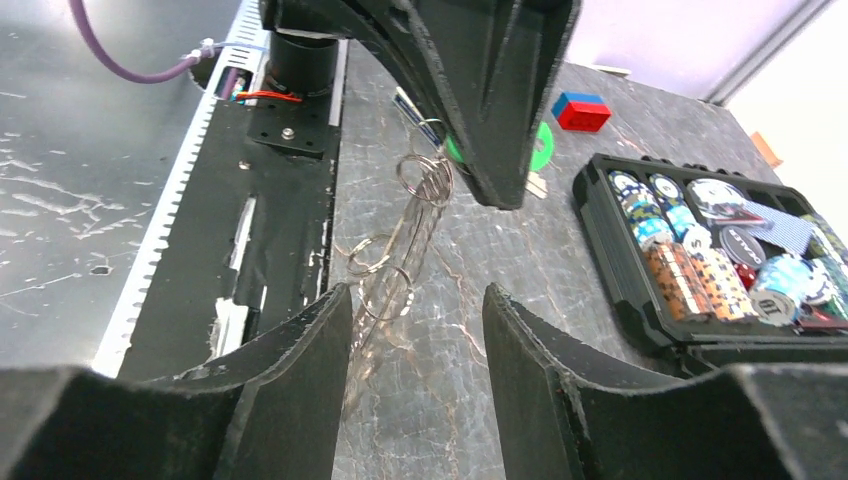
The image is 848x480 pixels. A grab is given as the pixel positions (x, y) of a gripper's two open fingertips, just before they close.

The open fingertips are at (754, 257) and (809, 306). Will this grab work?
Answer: Yes

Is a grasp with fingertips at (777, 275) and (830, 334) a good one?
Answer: No

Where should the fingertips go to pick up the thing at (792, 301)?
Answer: [[762, 252], [807, 299]]

